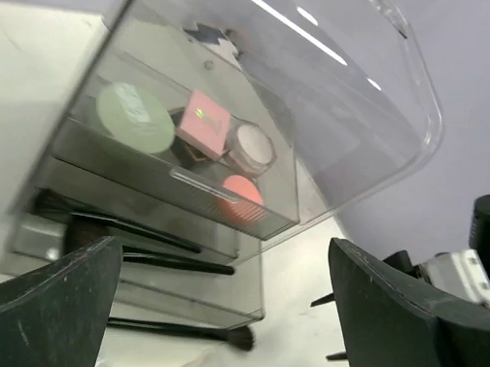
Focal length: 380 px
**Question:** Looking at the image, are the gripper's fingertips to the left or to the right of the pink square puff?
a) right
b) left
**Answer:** a

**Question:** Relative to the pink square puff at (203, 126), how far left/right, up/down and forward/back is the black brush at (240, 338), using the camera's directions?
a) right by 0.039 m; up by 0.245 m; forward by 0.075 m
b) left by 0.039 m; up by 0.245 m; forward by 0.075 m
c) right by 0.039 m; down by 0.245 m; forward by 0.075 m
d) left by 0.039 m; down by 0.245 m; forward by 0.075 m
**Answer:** c

